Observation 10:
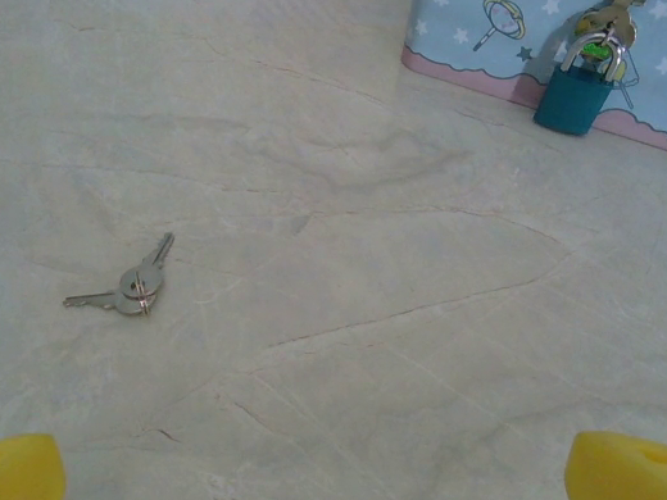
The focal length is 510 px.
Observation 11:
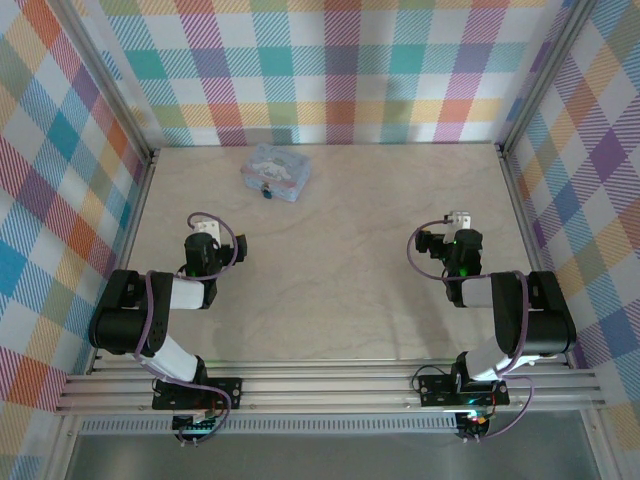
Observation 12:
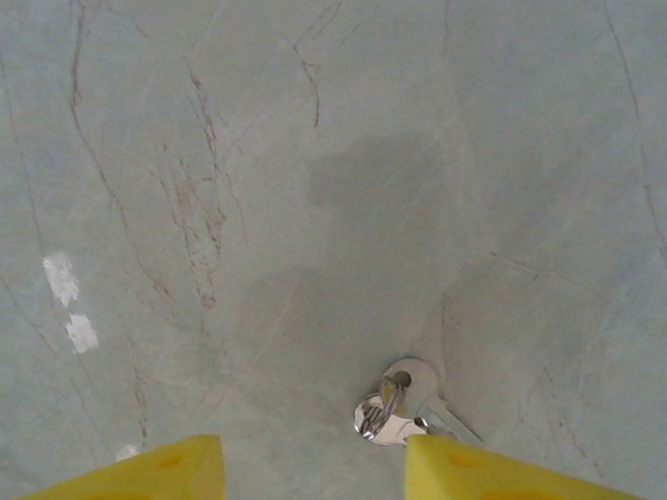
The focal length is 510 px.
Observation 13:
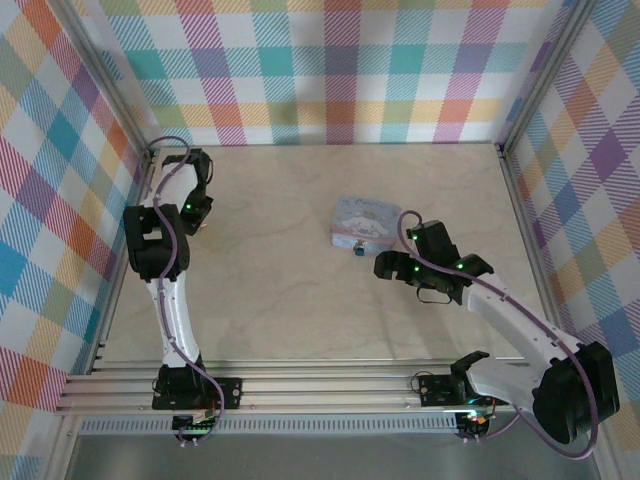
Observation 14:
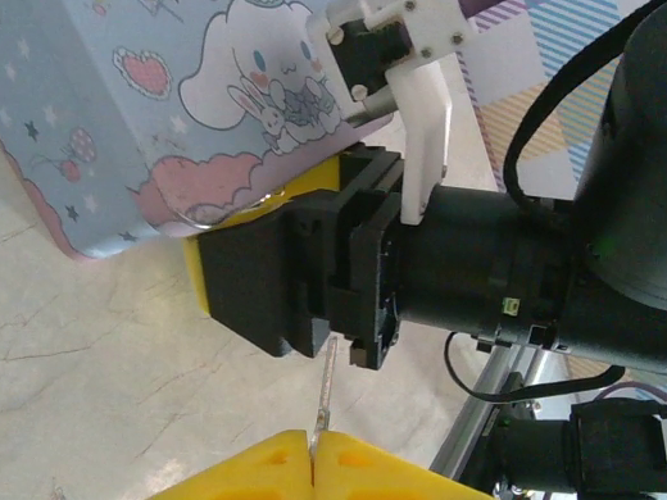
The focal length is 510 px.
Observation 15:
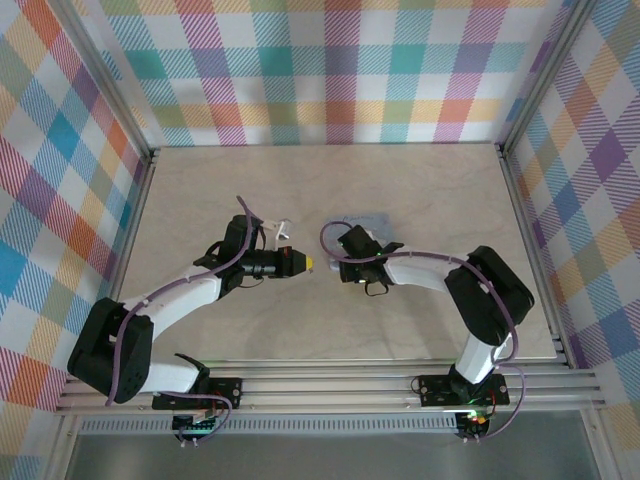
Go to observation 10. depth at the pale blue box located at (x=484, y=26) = 23.0 cm
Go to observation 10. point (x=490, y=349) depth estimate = 16.6 cm
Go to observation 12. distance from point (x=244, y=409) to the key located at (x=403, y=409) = 4.0 cm
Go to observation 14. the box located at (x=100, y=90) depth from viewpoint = 14.2 cm
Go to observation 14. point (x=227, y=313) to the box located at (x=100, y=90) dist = 9.3 cm
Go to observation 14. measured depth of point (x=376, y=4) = 15.6 cm
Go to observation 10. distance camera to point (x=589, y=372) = 16.4 cm
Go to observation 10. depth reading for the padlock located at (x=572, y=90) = 22.2 cm
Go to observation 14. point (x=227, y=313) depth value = 19.7 cm
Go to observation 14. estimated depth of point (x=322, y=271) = 17.5 cm
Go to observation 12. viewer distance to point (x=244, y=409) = 12.5 cm
